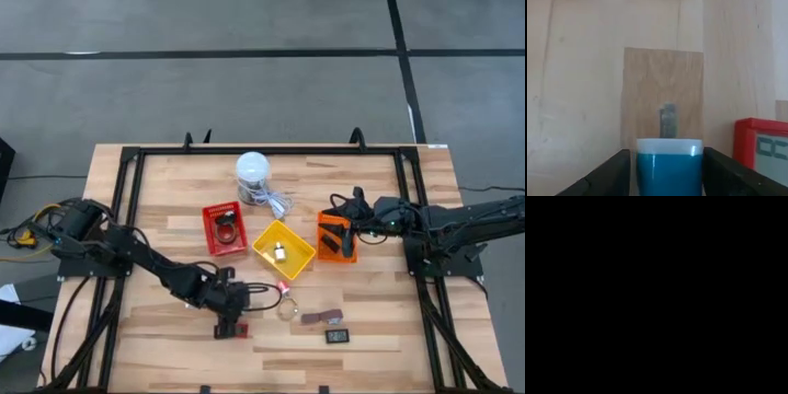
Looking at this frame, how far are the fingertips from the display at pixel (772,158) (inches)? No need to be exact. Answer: Straight-line range from the fingertips to the display at pixel (772,158): 2 inches.
